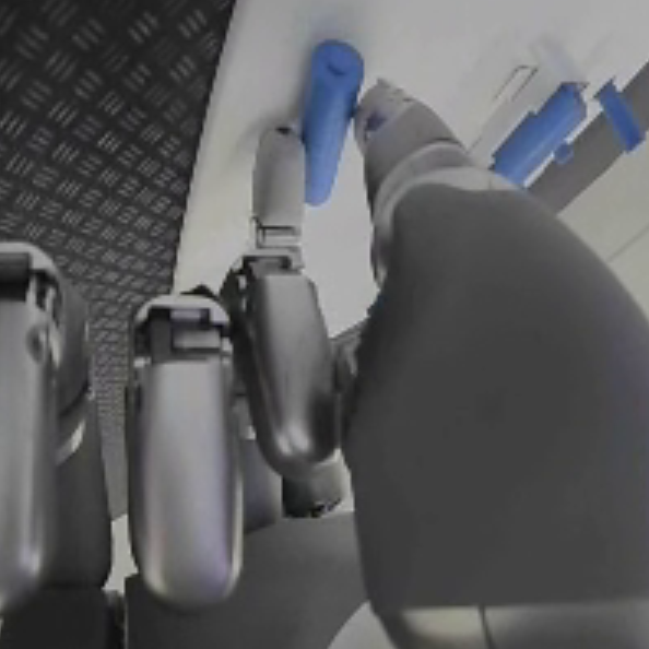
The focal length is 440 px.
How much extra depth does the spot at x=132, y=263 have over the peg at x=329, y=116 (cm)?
3.5cm

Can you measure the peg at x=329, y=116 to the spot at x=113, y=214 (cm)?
6.8cm

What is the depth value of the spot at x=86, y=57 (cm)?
7.6cm

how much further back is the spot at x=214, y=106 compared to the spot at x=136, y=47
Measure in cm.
2.2cm

